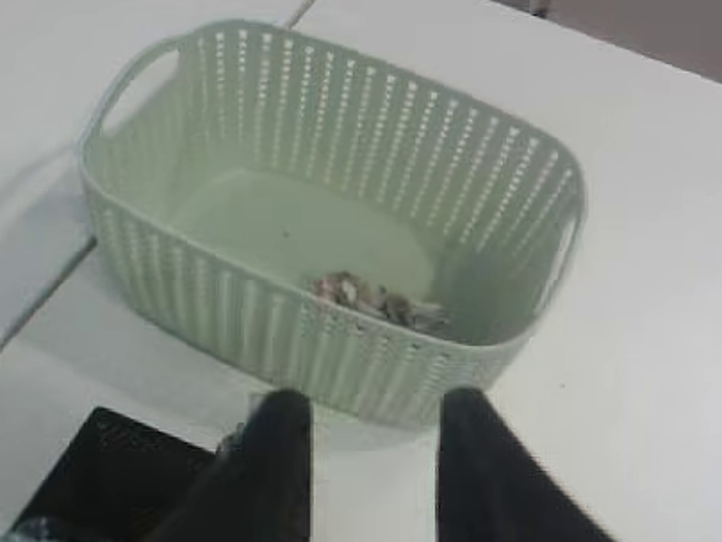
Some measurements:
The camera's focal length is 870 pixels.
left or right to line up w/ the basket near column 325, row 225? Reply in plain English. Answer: From what I can see, left.
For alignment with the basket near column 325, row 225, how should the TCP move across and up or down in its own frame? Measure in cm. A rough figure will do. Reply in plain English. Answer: It's 2 centimetres left and 10 centimetres down.
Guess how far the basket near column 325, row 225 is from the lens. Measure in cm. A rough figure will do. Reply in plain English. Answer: It's about 49 centimetres away.
